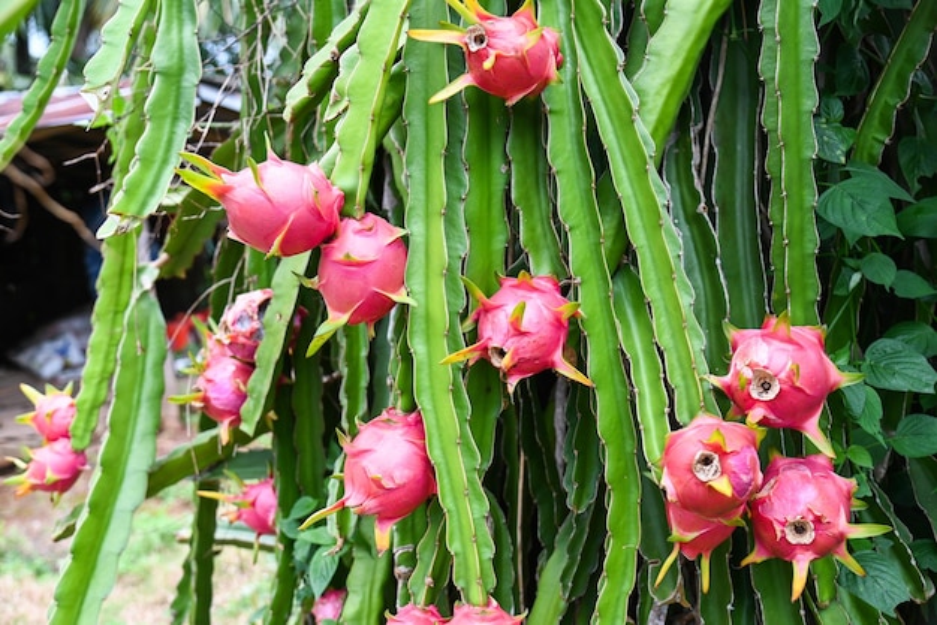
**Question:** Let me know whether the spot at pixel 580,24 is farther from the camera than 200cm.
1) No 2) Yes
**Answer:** 1)

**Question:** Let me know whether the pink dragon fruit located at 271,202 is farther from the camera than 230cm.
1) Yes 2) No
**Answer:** 2)

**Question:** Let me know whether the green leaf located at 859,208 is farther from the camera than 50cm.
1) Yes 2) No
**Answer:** 1)

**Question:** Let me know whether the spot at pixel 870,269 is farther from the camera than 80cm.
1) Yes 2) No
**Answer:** 1)

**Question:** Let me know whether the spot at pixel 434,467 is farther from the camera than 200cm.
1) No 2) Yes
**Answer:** 1)

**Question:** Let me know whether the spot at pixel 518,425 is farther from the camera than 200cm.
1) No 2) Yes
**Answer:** 1)

